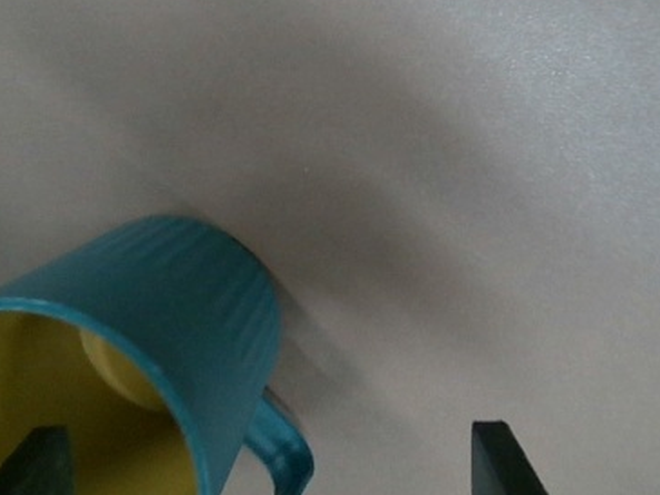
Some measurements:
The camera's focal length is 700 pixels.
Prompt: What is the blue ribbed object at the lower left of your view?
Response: It is a cup with a handle.

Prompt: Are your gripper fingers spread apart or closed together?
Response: They are spread apart.

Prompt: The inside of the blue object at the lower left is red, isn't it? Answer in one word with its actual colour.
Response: Yellow

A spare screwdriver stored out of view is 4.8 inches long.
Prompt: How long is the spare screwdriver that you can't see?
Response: 4.8 inches

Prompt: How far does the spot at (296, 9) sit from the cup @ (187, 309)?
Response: Roughly 10 cm

